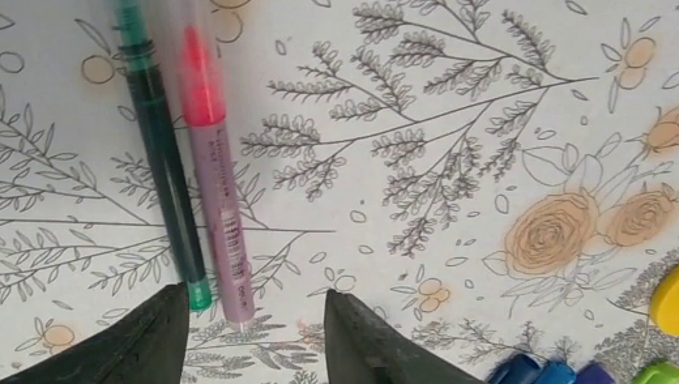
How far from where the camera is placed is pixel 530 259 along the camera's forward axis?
0.782 feet

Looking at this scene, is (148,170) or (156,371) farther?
(148,170)

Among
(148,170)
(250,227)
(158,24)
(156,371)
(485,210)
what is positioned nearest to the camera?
(156,371)

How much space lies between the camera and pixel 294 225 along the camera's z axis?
0.636ft

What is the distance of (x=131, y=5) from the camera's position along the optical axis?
0.443ft

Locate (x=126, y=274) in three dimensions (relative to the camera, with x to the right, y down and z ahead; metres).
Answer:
(-0.073, 0.028, 0.182)

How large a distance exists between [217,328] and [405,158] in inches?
3.64

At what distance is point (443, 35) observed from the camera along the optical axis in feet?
0.58

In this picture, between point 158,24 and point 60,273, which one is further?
point 60,273

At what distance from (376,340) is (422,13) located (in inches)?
4.16

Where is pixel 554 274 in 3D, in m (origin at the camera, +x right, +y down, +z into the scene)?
(0.089, 0.035, 0.248)

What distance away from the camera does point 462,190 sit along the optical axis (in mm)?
209

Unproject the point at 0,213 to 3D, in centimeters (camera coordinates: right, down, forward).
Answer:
(-10.3, 0.6, 15.8)

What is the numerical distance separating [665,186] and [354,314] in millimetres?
175

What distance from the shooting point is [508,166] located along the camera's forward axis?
0.691 ft

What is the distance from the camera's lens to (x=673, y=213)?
9.86 inches

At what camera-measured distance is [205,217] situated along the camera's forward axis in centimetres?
17.5

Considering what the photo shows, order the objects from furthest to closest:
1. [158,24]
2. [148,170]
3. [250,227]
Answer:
[250,227], [148,170], [158,24]

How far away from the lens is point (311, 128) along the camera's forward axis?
7.02 inches

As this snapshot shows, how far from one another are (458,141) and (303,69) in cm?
6.2

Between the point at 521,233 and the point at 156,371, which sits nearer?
the point at 156,371

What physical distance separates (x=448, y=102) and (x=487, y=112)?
0.051 feet

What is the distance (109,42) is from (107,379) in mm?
100
